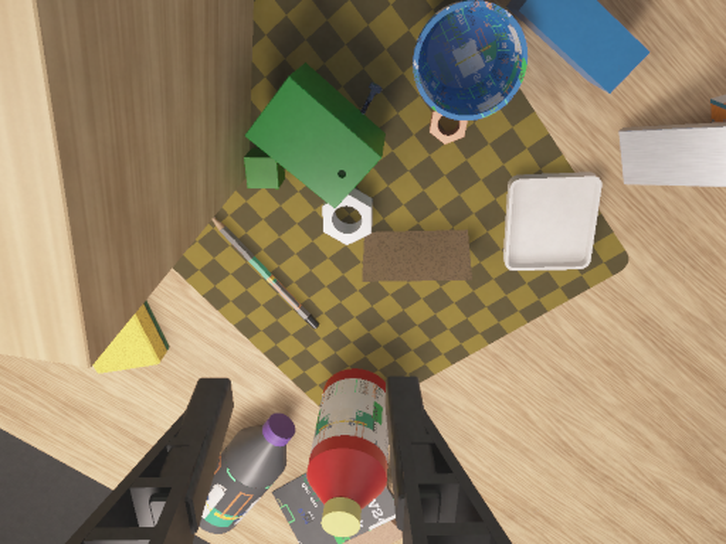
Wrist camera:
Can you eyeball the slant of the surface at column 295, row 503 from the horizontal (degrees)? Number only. 30
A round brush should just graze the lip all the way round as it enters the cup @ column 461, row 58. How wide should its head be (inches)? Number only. 2.5
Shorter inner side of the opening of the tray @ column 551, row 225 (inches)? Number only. 2.5
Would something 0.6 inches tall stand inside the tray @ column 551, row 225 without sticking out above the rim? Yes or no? no
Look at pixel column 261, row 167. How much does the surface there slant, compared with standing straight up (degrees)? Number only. 90
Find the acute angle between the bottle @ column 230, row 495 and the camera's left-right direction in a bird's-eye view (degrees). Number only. 57
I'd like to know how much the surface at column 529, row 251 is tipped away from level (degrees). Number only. 0
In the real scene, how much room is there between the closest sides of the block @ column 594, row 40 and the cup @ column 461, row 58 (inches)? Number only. 0.2
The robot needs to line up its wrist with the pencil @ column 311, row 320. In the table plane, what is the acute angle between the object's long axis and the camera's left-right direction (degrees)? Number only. 52
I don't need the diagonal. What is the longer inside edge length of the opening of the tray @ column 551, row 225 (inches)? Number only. 3.0
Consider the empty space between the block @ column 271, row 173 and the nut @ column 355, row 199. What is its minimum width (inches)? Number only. 1.4
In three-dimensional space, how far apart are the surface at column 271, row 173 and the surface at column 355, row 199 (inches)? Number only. 2.6
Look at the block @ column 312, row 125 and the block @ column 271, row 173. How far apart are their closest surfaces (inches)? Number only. 0.5
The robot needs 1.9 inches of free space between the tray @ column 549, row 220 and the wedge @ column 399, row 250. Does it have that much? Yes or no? no
